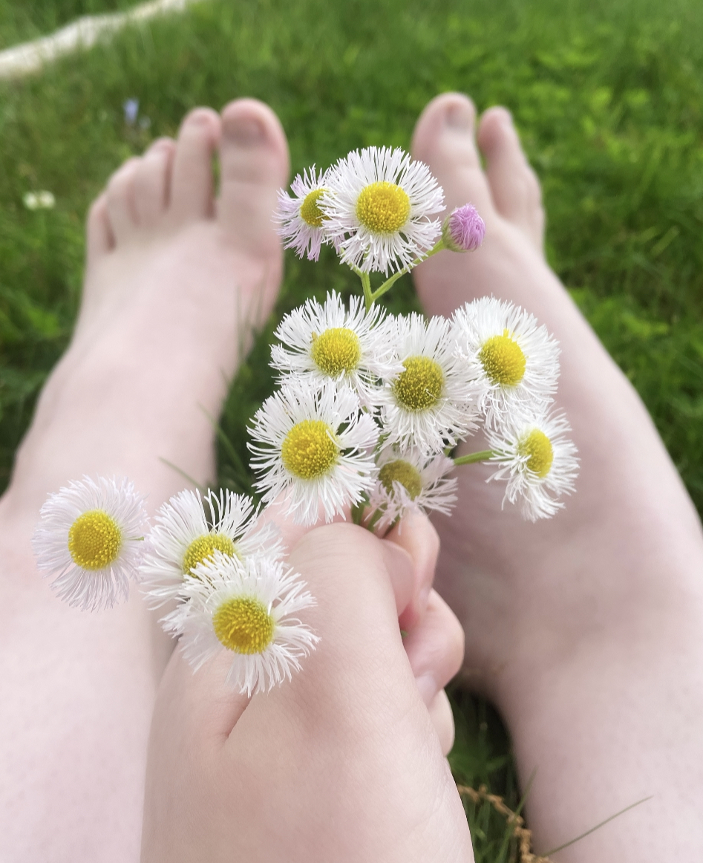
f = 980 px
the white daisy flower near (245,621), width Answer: Approximately 0.8 inches.
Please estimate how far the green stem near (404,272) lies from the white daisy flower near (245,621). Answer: Looks like 2.3 inches.
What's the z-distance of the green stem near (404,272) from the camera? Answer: Somewhere near 6.2 inches.
